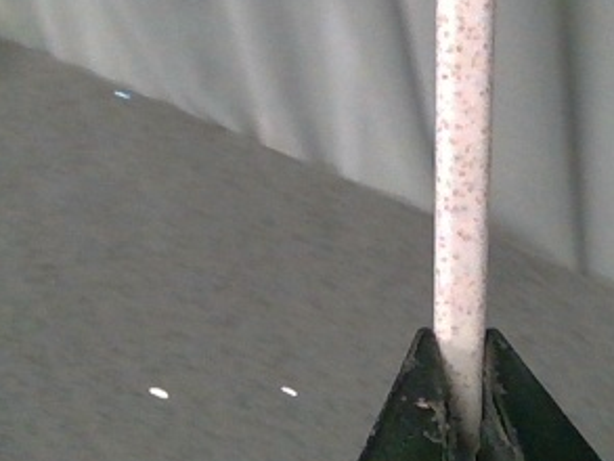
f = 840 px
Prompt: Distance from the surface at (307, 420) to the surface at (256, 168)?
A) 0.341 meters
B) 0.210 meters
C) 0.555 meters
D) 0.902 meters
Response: B)

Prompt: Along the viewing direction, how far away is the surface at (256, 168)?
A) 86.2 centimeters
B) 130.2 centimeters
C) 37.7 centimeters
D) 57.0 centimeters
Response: D)

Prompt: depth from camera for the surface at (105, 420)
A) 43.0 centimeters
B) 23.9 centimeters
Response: A)

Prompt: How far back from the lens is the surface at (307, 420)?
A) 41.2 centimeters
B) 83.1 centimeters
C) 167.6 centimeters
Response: A)

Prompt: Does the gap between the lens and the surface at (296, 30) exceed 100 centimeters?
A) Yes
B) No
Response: B)

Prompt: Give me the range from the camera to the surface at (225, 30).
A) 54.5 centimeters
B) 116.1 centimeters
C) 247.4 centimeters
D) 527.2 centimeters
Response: A)

